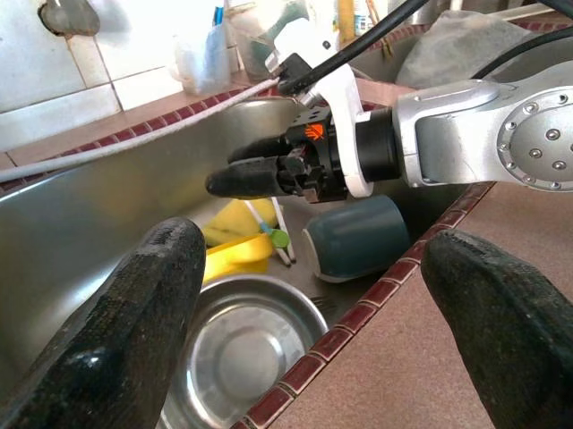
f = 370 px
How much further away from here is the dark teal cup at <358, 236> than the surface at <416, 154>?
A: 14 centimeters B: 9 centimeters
A
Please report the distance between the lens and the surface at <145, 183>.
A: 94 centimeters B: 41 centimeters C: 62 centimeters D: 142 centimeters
B
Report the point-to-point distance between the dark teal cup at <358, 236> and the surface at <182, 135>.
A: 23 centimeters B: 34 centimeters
A
